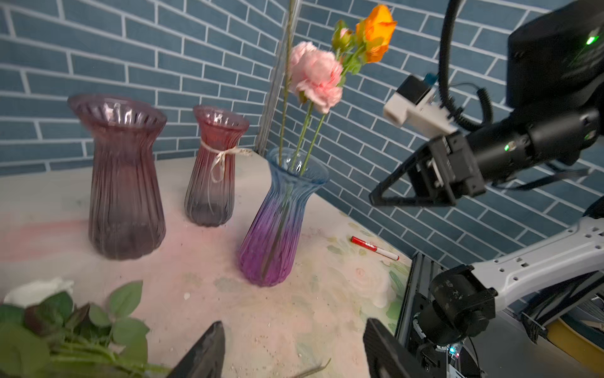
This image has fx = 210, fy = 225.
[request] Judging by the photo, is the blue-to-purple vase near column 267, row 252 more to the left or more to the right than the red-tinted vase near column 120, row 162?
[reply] right
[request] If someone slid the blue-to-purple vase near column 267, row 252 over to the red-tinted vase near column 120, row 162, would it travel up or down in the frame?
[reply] up
